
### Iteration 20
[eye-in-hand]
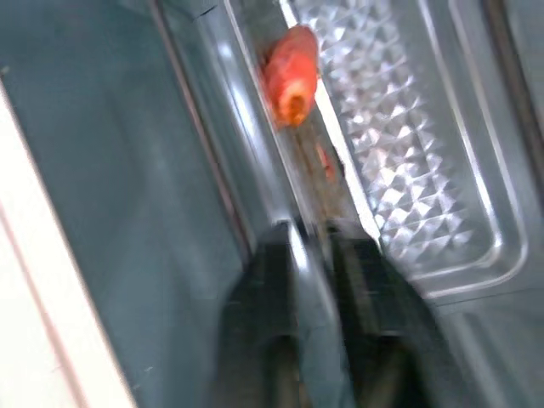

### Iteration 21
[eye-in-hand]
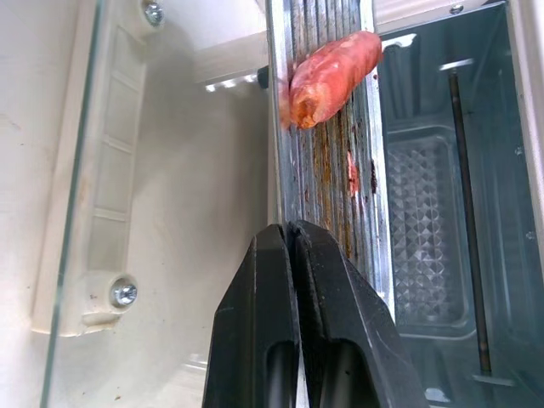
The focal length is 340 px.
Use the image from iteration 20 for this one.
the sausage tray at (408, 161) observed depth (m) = 0.281
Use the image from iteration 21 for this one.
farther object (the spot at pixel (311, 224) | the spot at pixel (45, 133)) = spot at pixel (45, 133)
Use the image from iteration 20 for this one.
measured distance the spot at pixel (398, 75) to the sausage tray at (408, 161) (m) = 0.070
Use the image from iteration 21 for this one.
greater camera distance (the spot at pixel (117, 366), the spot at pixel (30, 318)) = spot at pixel (117, 366)
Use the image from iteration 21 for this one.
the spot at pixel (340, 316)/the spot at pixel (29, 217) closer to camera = spot at pixel (340, 316)
